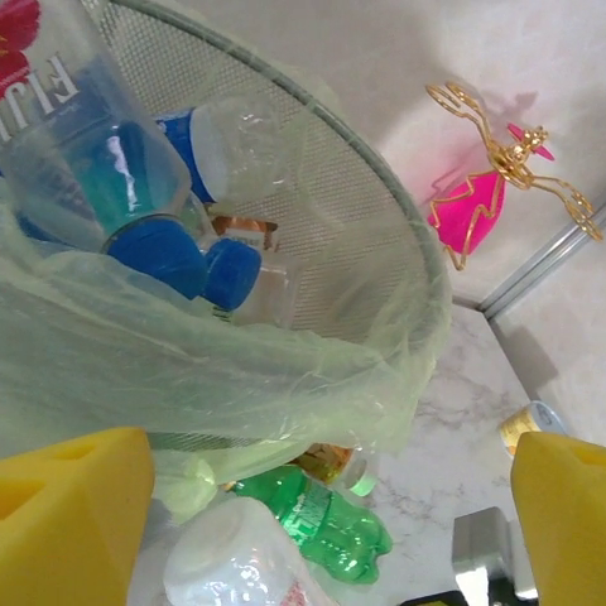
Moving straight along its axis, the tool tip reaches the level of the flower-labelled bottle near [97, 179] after 10.6 cm.
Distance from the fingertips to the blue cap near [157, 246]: 10.9 cm.
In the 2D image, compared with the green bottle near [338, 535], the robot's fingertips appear higher.
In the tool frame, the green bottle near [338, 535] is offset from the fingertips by 0.5 cm right, 29.0 cm down and 18.5 cm forward.
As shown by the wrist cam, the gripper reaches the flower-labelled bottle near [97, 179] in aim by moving up.
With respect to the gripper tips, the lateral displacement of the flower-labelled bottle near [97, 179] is 8.6 cm left.
